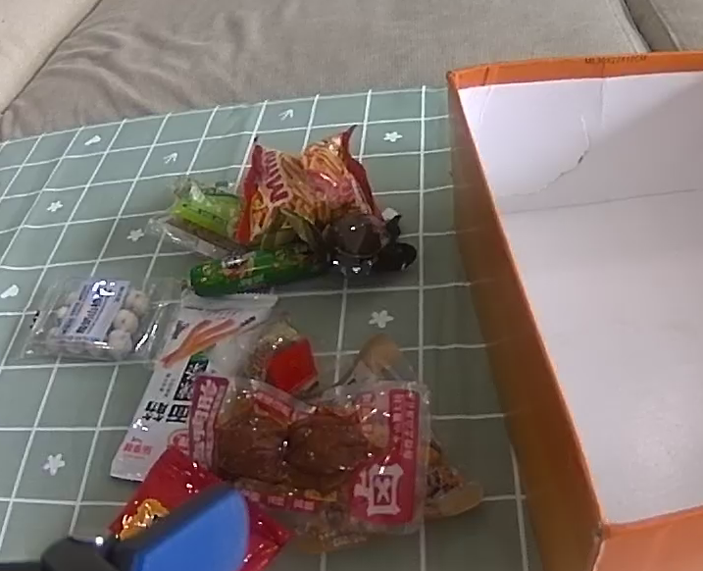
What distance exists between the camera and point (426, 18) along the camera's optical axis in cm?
73.8

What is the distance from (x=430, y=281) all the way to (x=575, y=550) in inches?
9.59

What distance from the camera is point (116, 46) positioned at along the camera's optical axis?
0.806m

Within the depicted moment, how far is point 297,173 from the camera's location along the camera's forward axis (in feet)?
1.613

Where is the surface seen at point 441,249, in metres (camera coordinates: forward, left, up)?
(0.480, -0.059, 0.024)

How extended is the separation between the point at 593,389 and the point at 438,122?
0.296 meters

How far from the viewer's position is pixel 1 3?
2.940ft

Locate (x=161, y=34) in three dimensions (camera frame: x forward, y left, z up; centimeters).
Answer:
(80.2, 22.9, 28.8)

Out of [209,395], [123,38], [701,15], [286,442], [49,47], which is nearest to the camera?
[286,442]

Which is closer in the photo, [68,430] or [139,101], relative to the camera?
[68,430]

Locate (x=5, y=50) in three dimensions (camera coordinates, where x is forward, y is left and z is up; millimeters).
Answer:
(850, 462, 303)

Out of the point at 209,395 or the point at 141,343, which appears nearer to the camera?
the point at 209,395

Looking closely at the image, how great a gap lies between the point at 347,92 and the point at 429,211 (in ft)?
0.740

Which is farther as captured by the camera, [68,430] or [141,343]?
[141,343]

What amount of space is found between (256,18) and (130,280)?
0.406 metres

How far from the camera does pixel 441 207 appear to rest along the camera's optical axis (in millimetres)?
512

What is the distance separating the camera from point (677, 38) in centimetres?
68.4

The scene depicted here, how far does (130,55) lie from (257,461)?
1.929ft

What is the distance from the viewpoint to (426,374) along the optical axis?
1.338 ft

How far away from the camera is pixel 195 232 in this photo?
1.601 feet

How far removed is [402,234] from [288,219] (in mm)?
81

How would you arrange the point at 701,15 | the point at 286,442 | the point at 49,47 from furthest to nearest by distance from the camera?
the point at 49,47
the point at 701,15
the point at 286,442

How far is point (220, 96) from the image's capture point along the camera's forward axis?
713 millimetres
